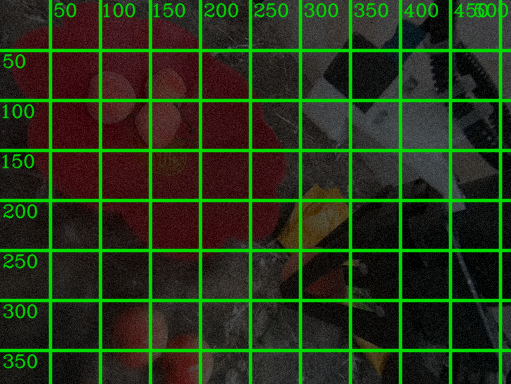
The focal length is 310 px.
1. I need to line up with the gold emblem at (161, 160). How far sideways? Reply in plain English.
Probably 6.9 centimeters to the left.
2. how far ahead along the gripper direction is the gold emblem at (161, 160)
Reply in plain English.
That'd be 22.9 centimeters.
